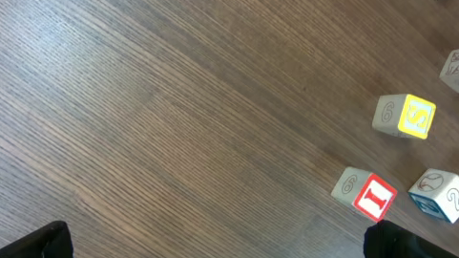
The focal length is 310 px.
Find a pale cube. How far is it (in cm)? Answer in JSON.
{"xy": [440, 194], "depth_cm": 25.3}
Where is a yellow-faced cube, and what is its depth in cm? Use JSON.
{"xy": [405, 113], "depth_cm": 24.0}
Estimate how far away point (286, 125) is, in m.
0.251
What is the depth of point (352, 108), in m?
0.264
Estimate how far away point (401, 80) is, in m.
0.273
